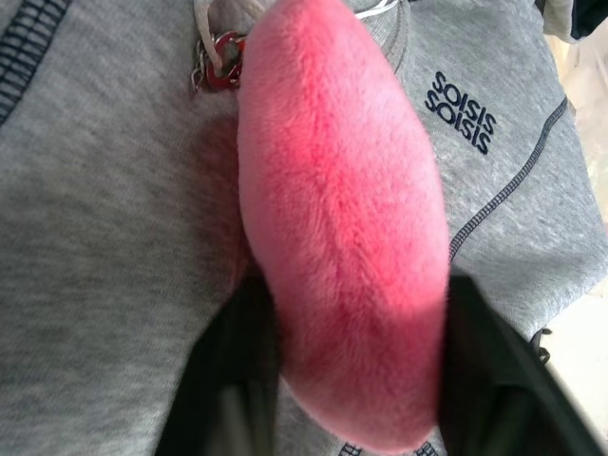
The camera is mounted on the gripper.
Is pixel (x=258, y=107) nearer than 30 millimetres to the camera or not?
no
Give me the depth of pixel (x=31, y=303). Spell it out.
eighty millimetres
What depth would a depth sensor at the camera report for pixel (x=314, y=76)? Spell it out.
sixty-eight millimetres
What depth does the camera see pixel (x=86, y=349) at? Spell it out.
eighty-four millimetres
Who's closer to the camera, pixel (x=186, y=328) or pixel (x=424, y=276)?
pixel (x=424, y=276)
